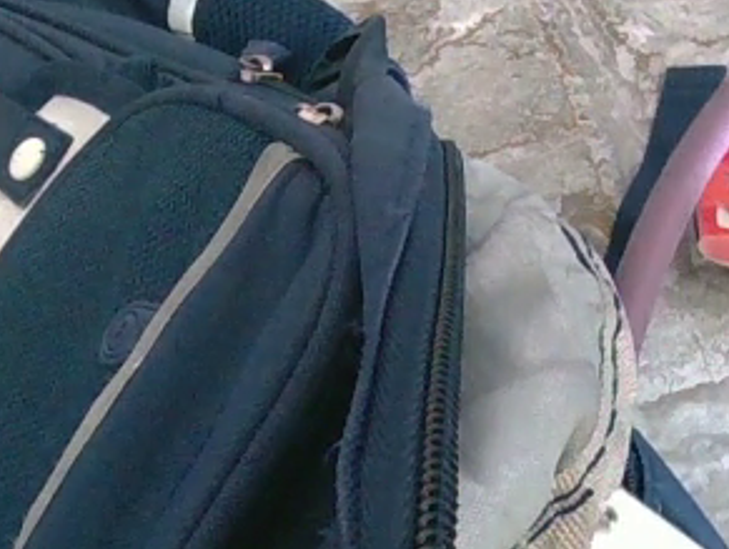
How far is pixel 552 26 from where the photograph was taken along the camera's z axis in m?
0.425

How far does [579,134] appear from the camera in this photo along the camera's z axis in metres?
0.404

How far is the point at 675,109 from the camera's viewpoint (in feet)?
1.312

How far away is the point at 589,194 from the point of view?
0.392m

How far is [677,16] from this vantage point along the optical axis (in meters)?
0.425

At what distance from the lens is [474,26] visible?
1.401 ft

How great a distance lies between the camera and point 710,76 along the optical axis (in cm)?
40.7

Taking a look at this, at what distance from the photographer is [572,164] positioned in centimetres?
39.8

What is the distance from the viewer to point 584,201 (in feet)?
1.281
